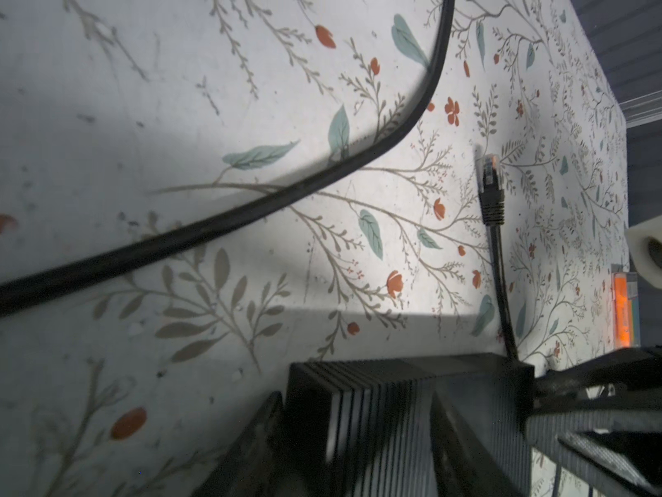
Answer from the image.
Prompt: Estimate the true distance between pixel 612,317 and pixel 216,389. Round it.
Response: 22 inches

Prompt: With pixel 205,401 as zero, what's the depth of pixel 335,197? Round it.
Response: 1 inch

Prompt: Of pixel 162,234 and pixel 612,317, which is a longer way from the camera?
Response: pixel 612,317

Prompt: I'm wondering how far pixel 335,197 is from pixel 205,401. Round it.
Response: 3 inches

Prompt: From the camera's point of view, is pixel 177,142 more than 5 inches away?
Response: no

Prompt: Is the separation between pixel 216,389 and the camera under 2 inches?
Response: no

Prompt: Between pixel 177,142 and pixel 387,75, what's the distance? Round it.
Response: 4 inches

